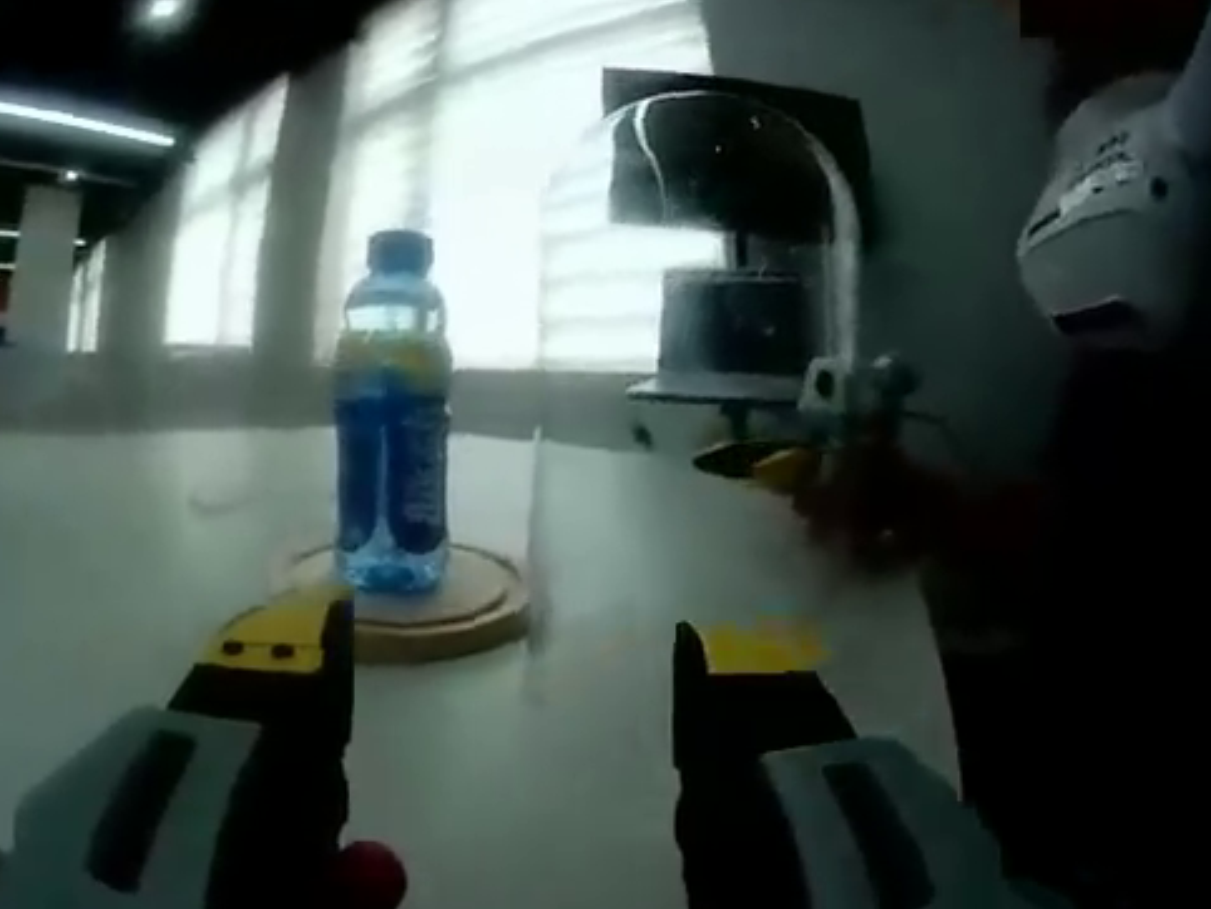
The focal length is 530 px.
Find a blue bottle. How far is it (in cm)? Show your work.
Position in the image: (395, 362)
Edges: (334, 411), (447, 414)
Apparent size = sqrt((447 - 334)**2 + (414 - 411)**2) = 113 px
Physical size ~ 6.5 cm
Depth = focal length * physical size / apparent size = 530 * 6.5 / 113 = 30.5 cm
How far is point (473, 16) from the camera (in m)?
1.967
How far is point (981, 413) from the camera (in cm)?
90.4
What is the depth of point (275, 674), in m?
0.075
